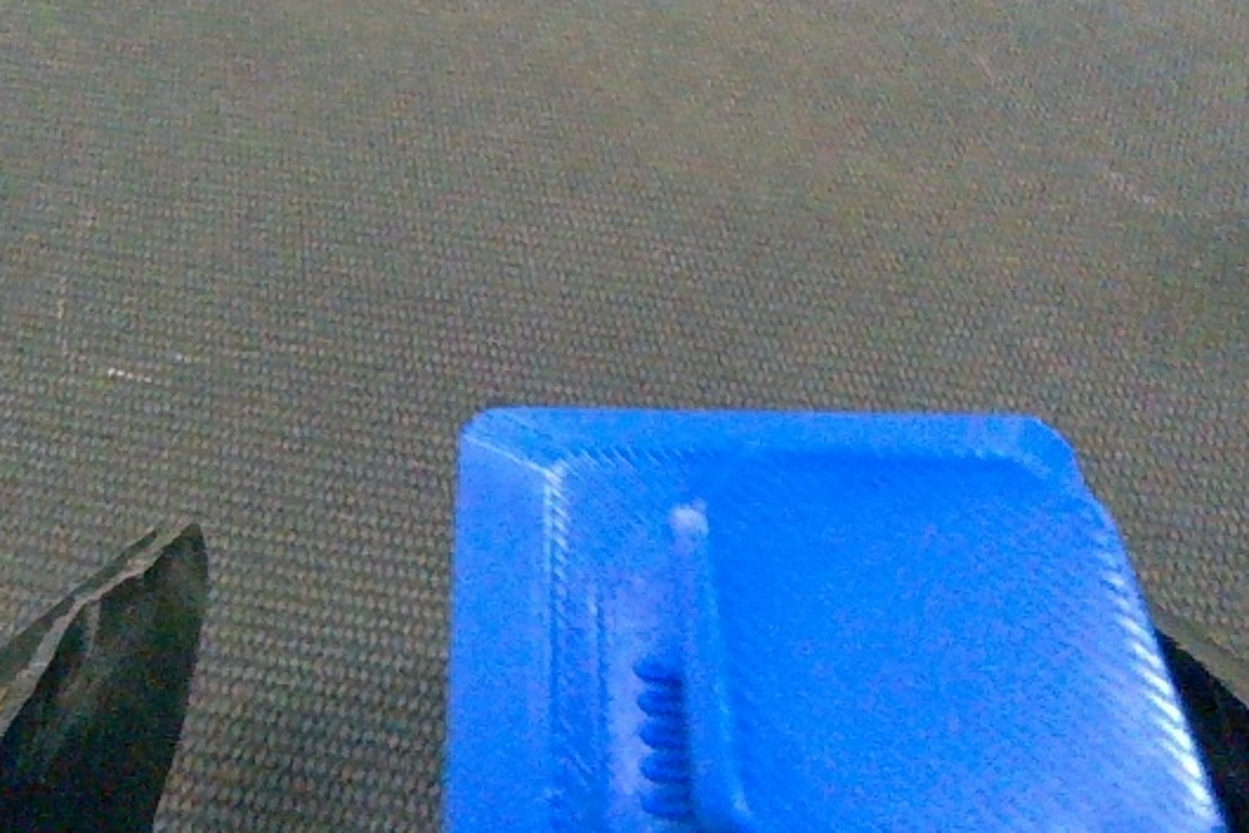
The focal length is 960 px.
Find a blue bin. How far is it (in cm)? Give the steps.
Location: (780, 654)
Edge pixels: (452, 654), (1160, 654)
Apparent span = 1160 - 452 = 708 px
Physical span ~ 4.8 cm
Distance = focal length * physical span / apparent span = 960 * 4.8 / 708 = 6.5 cm
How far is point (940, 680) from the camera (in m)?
0.061
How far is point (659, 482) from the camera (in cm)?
6.9
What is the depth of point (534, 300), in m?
0.159
